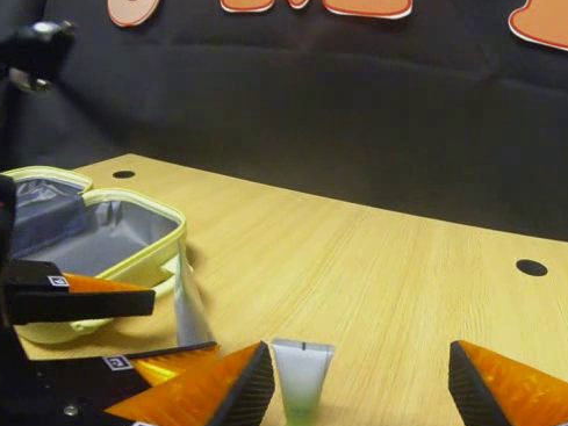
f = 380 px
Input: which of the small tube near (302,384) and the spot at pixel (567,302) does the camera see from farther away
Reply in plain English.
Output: The spot at pixel (567,302) is further.
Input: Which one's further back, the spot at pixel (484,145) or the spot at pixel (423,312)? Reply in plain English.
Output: The spot at pixel (484,145) is further.
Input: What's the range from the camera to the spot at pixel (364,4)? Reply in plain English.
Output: Its depth is about 50.0 centimetres.
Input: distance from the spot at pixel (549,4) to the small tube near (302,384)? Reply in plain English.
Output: I'd say 63.4 centimetres.
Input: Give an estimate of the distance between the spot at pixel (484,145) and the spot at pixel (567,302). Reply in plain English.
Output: Around 31.6 centimetres.
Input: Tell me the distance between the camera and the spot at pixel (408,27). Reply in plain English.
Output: 49.4 centimetres from the camera.
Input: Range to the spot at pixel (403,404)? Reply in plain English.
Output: I'd say 27.5 centimetres.
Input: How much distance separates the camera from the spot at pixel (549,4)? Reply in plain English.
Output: Maybe 36.9 centimetres.
